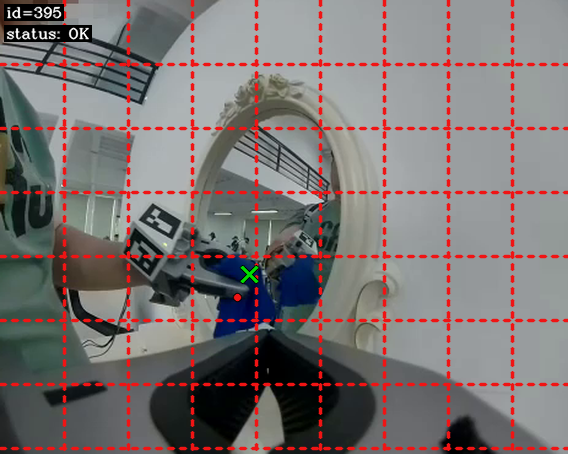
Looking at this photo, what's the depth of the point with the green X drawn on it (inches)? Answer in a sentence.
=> It's about 10.3 inches away.
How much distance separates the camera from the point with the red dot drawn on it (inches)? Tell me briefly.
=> 9.8 inches.
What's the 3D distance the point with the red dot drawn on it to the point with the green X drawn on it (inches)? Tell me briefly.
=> Roughly 1.5 inches.
